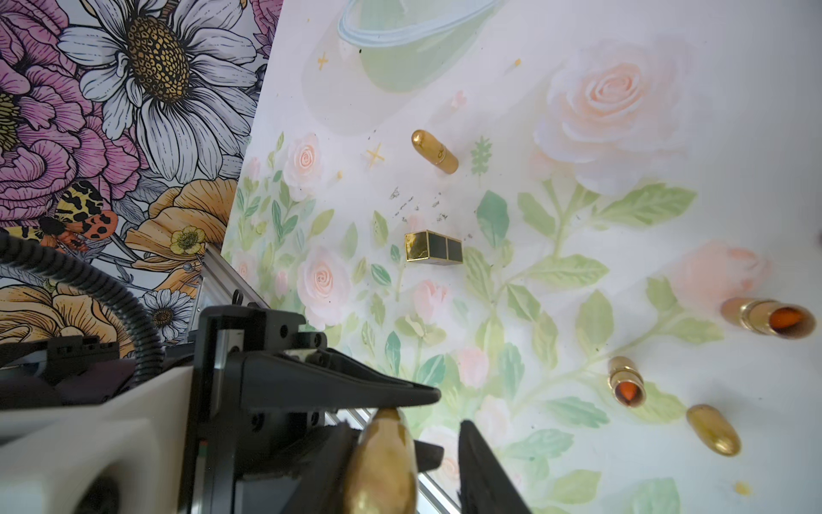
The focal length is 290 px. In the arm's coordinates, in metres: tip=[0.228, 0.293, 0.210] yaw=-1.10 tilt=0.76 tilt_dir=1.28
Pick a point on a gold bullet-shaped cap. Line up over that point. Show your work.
Gold bullet-shaped cap: pixel (429, 147)
Going straight down, the gripper lands at: (530, 335)
Gap right in the image ≈ -0.072 m
Gap up in the image ≈ 0.158 m
Image right, in the arm's axes = (cos(yaw), sin(yaw)) = (cos(-1.10), sin(-1.10)) = (0.454, -0.891)
Image up, in the arm's axes = (-sin(yaw), cos(yaw)) = (0.891, 0.454)
Move = gap right × image right + gap up × image up = -0.072 × (0.454, -0.891) + 0.158 × (0.891, 0.454) = (0.108, 0.136) m
New position = tip + move = (0.228, 0.293) + (0.108, 0.136) = (0.336, 0.429) m
Length of the move = √(0.108² + 0.136²) = 0.174 m
Lined up already (within 0.02 m)? 0.174 ≥ 0.02, so no
